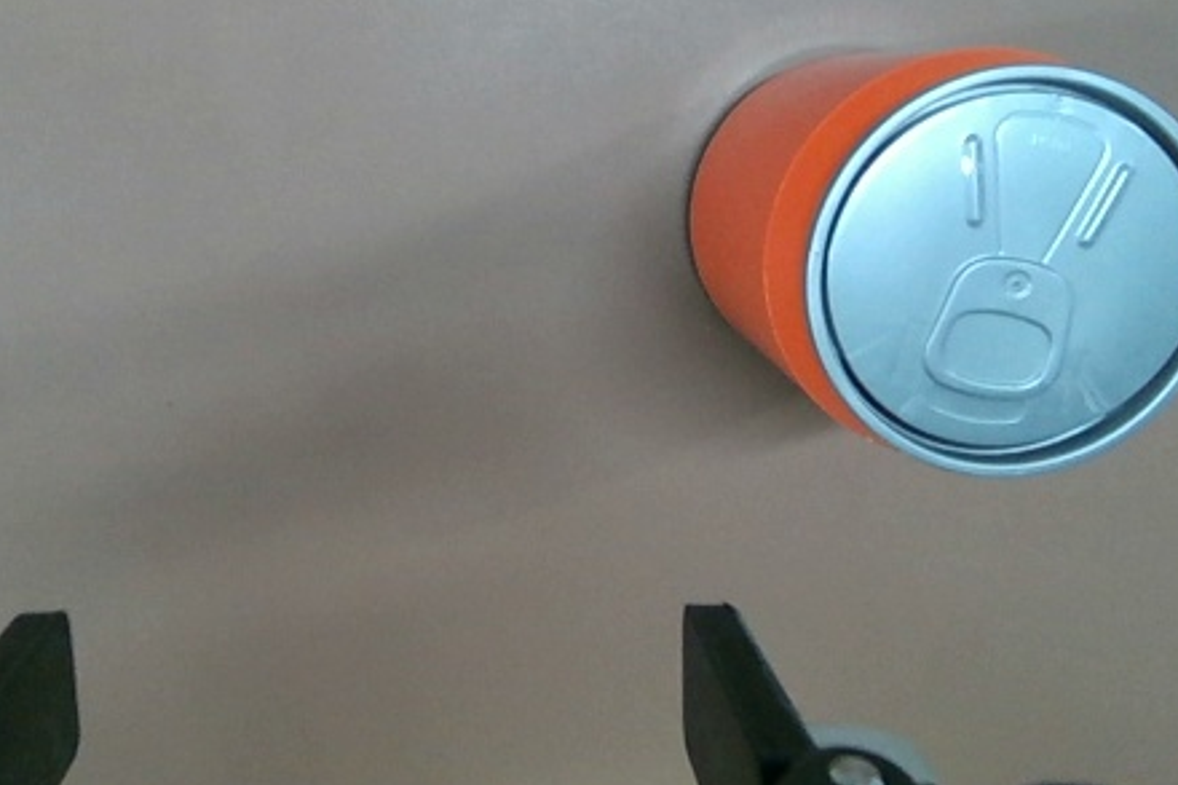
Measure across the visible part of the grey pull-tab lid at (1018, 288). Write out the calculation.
Real size ≈ 16.5 cm
Edge pixels: (1018, 68), (1018, 470)
Size in pixels = 470 - 68 = 402 px
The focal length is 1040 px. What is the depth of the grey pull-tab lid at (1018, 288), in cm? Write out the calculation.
Depth = focal length * real size / size in pixels = 1040 * 16.5 / 402 = 42.7 cm
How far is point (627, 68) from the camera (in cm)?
57.9
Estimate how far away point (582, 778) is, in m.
0.654
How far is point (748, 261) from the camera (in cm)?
48.1
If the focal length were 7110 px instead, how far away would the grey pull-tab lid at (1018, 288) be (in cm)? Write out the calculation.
Depth = focal length * real size / size in pixels = 7110 * 16.5 / 402 = 291.8 cm
